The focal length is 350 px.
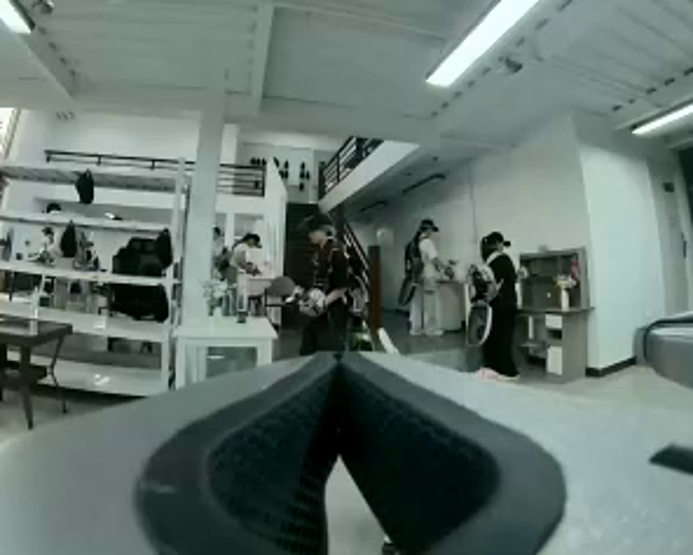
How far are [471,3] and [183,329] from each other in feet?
10.11

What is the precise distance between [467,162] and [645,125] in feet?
9.13

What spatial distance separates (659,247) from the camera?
12.726 ft

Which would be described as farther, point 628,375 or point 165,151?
point 165,151

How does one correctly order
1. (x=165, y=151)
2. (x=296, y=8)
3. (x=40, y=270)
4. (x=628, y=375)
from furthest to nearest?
(x=165, y=151), (x=628, y=375), (x=40, y=270), (x=296, y=8)

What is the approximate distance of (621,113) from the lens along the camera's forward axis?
369.8cm

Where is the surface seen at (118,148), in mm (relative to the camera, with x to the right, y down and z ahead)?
(-3689, -1896, 4773)

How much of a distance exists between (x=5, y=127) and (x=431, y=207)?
28.196ft

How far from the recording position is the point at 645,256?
3.79 m

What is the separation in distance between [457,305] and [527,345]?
1.55 meters

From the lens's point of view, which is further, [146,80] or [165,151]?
[165,151]

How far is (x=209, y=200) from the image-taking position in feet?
11.06

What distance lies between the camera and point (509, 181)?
472.3cm

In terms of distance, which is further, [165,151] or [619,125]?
[165,151]

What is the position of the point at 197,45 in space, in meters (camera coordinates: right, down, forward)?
(-1.316, -1.956, 2.466)

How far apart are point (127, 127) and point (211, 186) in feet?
9.77

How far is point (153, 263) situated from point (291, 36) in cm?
251.5

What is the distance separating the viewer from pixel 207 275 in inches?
131.58

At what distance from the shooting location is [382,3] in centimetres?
204.3

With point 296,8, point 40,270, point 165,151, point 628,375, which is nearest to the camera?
point 296,8

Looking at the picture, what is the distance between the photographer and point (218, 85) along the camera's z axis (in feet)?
10.49

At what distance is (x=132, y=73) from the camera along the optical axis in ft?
9.35

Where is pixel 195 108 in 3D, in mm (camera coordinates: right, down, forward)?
(-1646, -1751, 3296)
